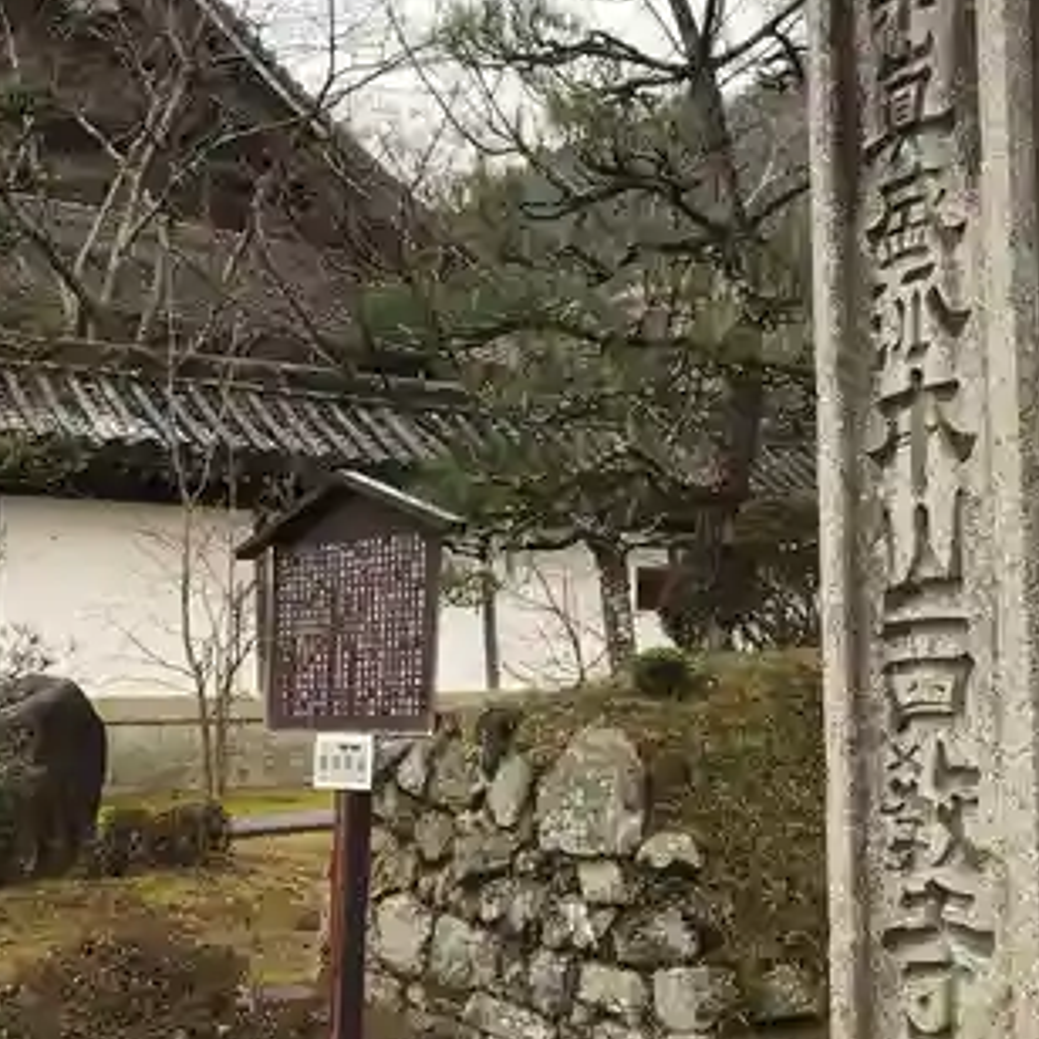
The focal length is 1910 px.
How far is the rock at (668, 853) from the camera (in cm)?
676.2
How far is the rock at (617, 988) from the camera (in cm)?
684.4
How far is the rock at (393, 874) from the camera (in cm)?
846.1
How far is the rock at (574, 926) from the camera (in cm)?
709.4
